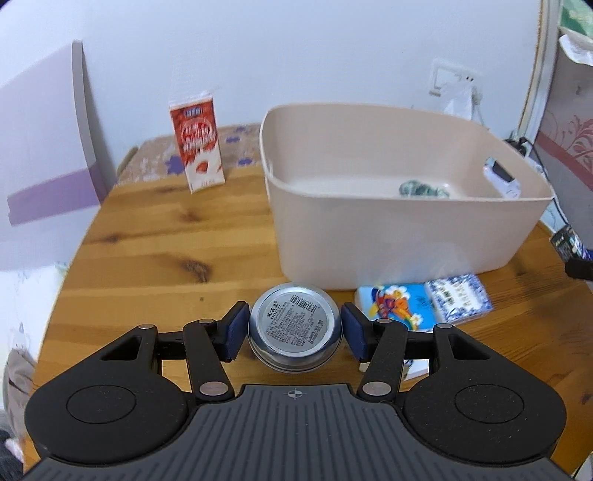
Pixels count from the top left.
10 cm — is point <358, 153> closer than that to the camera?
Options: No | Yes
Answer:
No
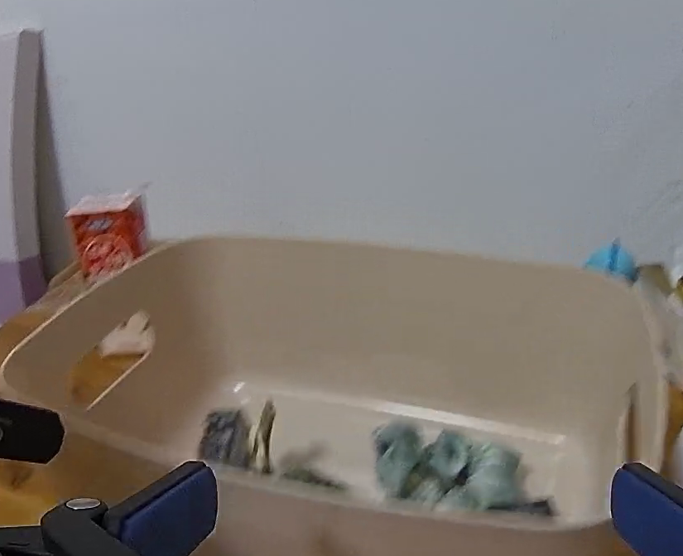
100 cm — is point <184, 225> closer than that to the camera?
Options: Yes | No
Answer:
Yes
